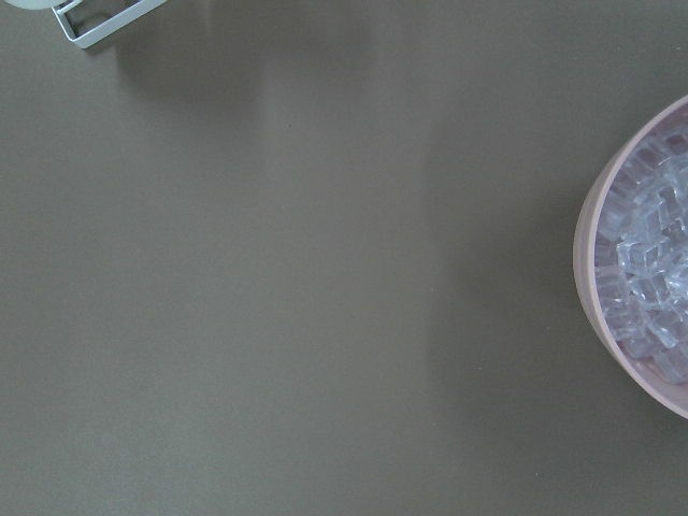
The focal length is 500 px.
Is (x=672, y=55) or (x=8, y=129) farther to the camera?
(x=8, y=129)

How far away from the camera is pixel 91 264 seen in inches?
15.04

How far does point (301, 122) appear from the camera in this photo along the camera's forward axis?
1.214 ft

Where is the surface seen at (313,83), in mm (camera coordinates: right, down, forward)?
(-23, -131, 368)

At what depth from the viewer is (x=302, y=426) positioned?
14.95 inches

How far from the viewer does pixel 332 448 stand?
0.379 meters

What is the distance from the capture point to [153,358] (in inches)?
15.07

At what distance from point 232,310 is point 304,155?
0.128 metres

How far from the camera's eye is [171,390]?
383 mm

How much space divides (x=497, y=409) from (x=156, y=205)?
0.976ft

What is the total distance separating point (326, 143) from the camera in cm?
37.0

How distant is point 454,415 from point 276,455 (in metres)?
0.138

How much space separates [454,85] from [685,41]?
0.167 metres

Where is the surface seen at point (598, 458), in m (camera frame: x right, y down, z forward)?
(0.188, 0.147, 0.370)

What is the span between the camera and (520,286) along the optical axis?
0.367 meters

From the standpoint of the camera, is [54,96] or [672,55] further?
[54,96]

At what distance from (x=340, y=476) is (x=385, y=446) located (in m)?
0.042

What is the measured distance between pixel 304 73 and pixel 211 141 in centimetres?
8.6

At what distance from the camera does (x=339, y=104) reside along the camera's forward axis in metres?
0.368

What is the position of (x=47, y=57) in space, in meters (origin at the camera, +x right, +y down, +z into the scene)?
(-0.225, -0.154, 0.377)
